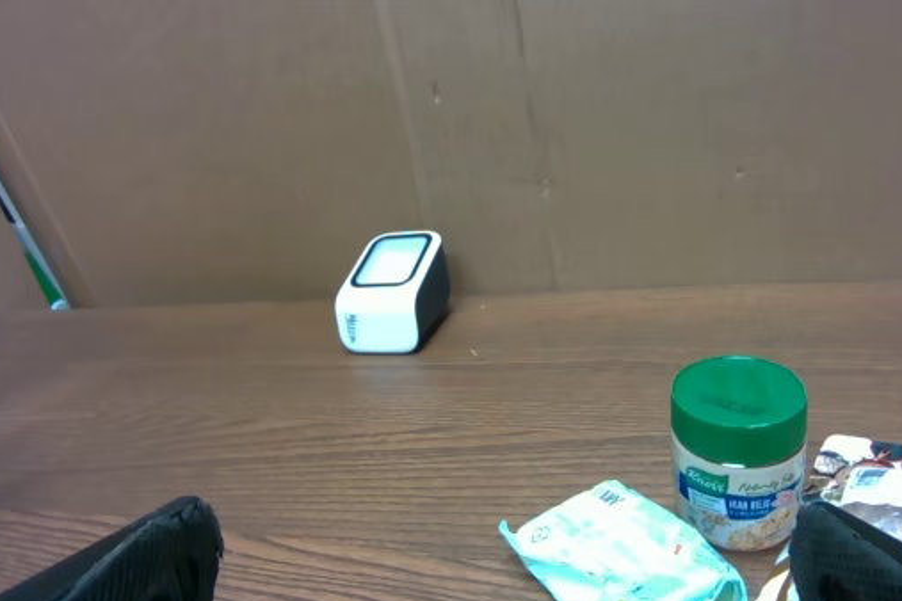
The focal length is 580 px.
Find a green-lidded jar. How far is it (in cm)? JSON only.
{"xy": [739, 418], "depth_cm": 27.4}
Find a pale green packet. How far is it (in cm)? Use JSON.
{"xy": [623, 562], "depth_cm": 27.9}
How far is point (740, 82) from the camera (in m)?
0.514
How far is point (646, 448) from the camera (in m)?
0.389
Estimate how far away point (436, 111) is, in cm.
60.4
